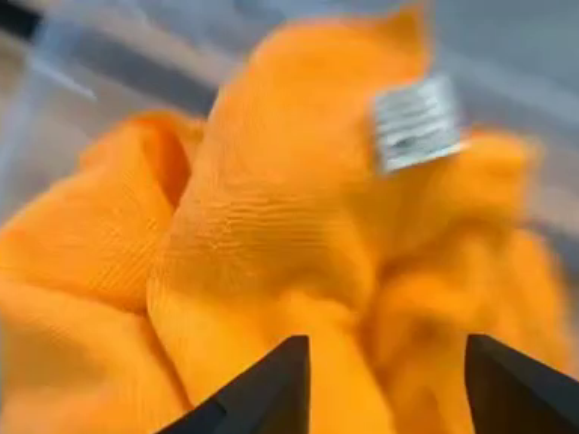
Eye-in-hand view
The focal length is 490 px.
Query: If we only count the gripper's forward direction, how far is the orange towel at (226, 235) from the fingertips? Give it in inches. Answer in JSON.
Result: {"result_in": 0.9}
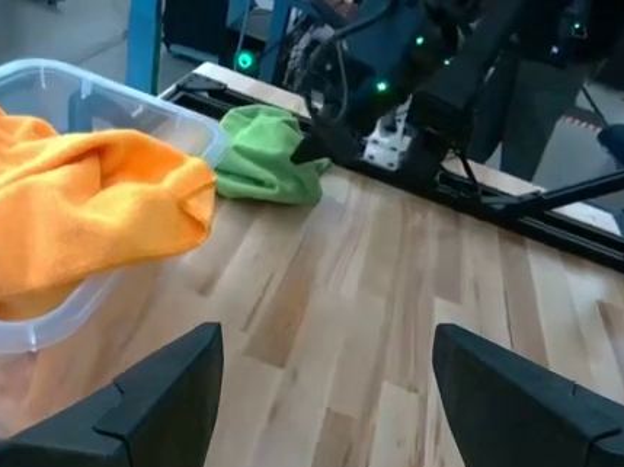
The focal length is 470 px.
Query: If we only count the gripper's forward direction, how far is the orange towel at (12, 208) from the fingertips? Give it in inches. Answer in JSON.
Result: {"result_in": 5.4}
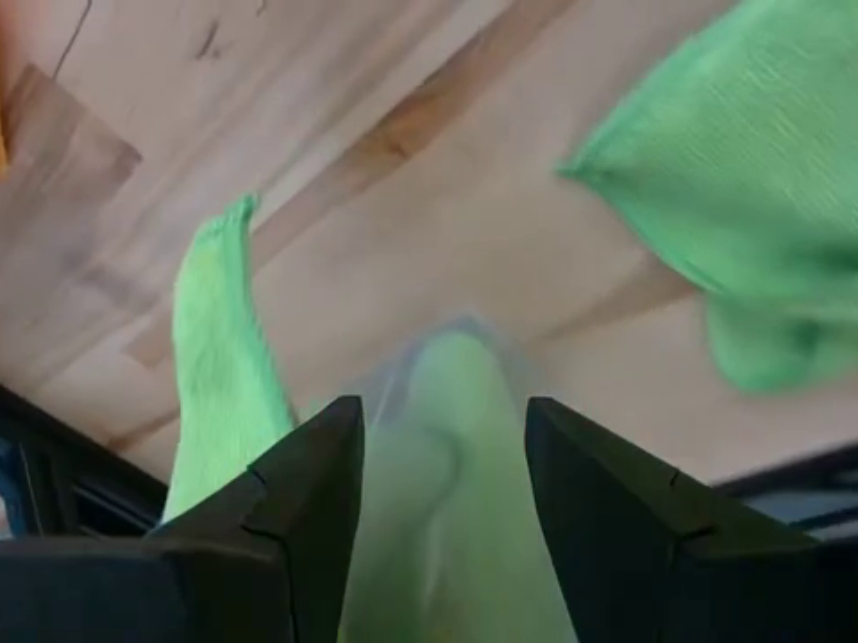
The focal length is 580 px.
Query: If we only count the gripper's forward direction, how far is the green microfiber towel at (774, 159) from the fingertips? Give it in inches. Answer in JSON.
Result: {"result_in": 2.0}
